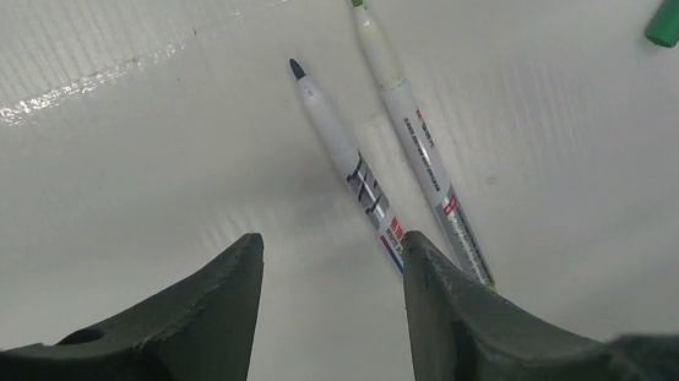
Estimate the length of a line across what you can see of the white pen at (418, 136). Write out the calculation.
True size ≈ 1.1 cm
Edge pixels: (401, 145), (429, 132)
Size in pixels = sqrt((429 - 401)^2 + (145 - 132)^2) = 31 px
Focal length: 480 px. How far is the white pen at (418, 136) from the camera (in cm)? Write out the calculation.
Depth = focal length * true size / size in pixels = 480 * 1.1 / 31 = 17.0 cm
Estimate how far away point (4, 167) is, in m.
0.157
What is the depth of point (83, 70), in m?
0.151
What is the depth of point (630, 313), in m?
0.222
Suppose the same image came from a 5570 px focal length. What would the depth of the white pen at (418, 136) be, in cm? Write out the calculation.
Depth = focal length * true size / size in pixels = 5570 * 1.1 / 31 = 197.6 cm
